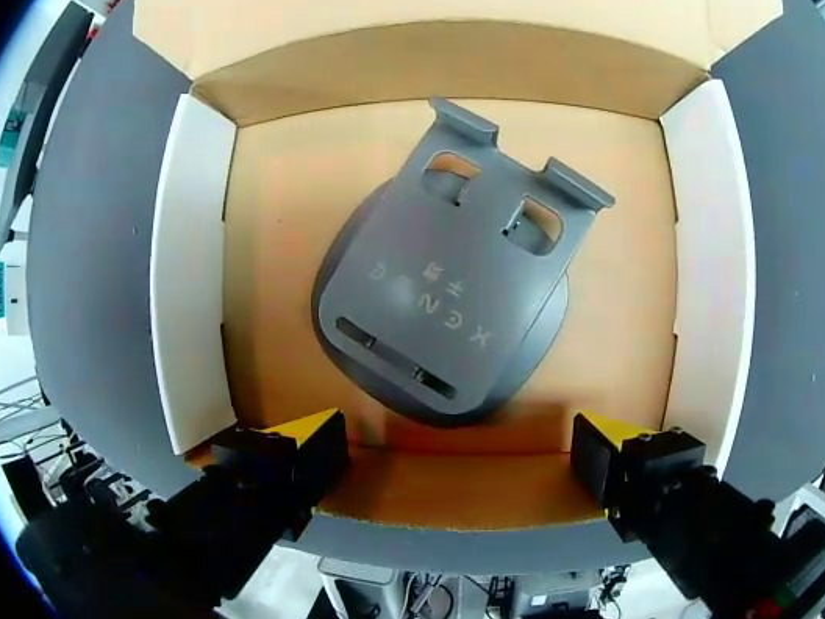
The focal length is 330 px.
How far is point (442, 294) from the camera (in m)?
0.091
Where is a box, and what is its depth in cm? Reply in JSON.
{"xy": [189, 277], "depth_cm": 9.5}
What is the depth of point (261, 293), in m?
0.115
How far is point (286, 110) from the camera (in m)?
0.100
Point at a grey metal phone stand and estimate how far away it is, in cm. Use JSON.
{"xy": [444, 299], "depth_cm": 9.1}
